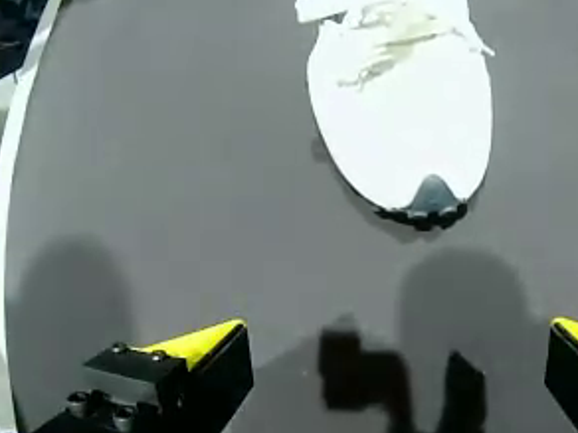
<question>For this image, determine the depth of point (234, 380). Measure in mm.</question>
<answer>approx. 105 mm</answer>
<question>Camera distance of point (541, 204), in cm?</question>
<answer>approx. 21.9 cm</answer>
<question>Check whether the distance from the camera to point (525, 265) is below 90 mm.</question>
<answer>no</answer>
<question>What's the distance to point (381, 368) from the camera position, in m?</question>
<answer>approx. 0.216 m</answer>
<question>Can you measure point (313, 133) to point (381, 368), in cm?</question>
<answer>approx. 15.1 cm</answer>
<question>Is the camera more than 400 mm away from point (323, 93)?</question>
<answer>no</answer>
